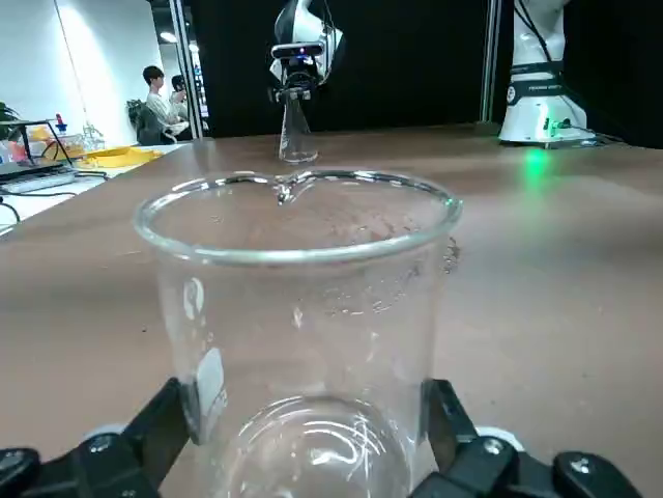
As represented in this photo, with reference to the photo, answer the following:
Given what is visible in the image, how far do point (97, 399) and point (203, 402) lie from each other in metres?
0.097

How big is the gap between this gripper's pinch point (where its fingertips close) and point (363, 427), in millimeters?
31

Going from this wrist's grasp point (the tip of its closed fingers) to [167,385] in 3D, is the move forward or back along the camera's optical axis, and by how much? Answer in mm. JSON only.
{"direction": "back", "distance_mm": 26}

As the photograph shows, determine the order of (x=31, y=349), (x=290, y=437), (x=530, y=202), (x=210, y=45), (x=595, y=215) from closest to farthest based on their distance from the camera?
1. (x=290, y=437)
2. (x=31, y=349)
3. (x=595, y=215)
4. (x=530, y=202)
5. (x=210, y=45)

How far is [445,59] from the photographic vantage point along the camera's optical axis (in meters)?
1.552

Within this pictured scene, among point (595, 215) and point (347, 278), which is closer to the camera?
point (347, 278)

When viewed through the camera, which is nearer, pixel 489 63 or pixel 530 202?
pixel 530 202

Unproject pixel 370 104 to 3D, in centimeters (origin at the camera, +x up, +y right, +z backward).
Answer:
(59.8, 14.7, -159.6)

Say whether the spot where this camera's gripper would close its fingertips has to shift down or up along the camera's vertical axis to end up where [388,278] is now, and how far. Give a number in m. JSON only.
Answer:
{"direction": "up", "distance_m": 0.040}

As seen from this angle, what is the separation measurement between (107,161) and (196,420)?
3.704 ft

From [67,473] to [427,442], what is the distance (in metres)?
0.140

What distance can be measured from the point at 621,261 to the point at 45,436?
0.426 metres

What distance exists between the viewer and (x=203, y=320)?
163 millimetres

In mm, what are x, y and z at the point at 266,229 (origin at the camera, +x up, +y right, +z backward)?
(14, -36, -220)

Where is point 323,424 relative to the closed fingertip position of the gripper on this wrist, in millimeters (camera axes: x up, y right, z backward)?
(-19, 4, -8)

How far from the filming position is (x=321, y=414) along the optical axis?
0.541 ft

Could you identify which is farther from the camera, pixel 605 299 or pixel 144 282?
pixel 144 282

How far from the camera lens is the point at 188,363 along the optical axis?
0.557 feet

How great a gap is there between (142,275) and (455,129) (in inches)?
50.17

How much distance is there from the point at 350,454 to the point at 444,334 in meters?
0.124

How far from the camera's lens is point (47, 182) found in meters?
0.848

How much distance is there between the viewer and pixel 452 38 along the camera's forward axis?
1.524 meters

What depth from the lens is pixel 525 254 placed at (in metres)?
0.372

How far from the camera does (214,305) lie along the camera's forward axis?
159mm

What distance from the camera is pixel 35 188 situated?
804mm

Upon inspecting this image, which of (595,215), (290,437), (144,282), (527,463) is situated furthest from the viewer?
(595,215)

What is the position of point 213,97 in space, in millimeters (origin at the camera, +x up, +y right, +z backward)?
(613, -464, -1555)
